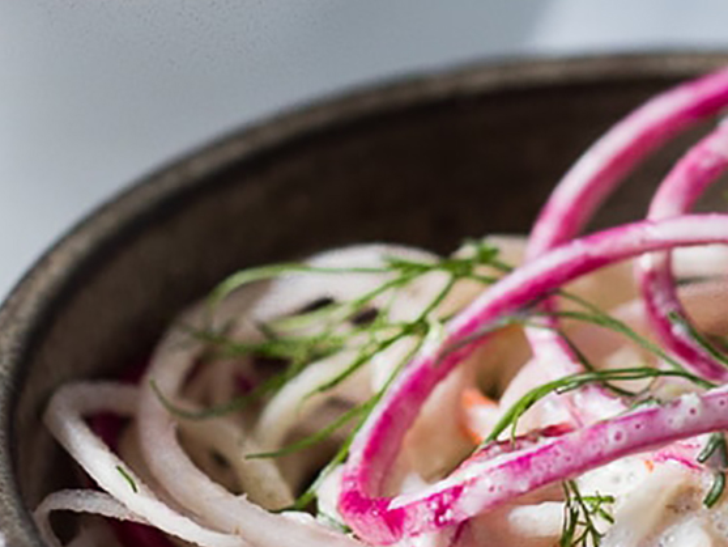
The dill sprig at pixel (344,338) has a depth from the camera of 12.2 inches.
